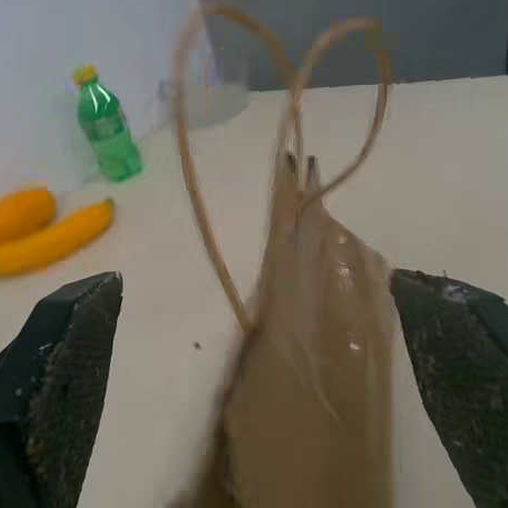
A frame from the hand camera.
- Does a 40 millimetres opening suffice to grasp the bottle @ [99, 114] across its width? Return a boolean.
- False
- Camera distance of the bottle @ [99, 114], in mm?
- 581 millimetres
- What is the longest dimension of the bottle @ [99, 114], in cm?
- 15.9 centimetres
